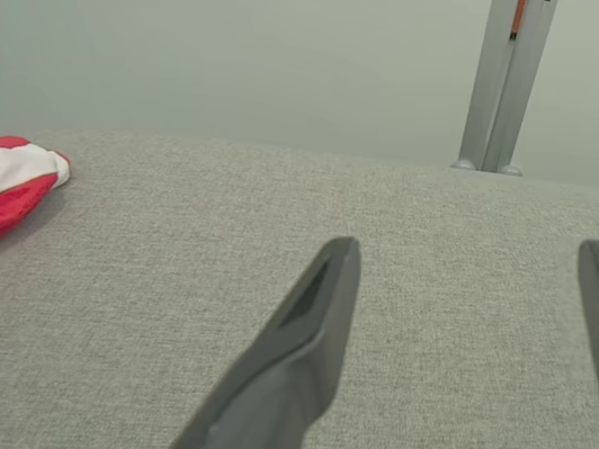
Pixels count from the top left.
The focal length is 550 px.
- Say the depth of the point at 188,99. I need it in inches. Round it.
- About 29 inches from the camera.
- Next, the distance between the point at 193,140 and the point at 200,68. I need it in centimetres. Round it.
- 30 centimetres
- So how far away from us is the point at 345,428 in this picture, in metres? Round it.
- That's 0.22 metres.
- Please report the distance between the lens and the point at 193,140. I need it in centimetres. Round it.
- Its depth is about 45 centimetres.
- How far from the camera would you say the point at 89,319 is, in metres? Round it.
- The camera is 0.27 metres from the point at 89,319.
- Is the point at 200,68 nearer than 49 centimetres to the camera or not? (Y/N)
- N
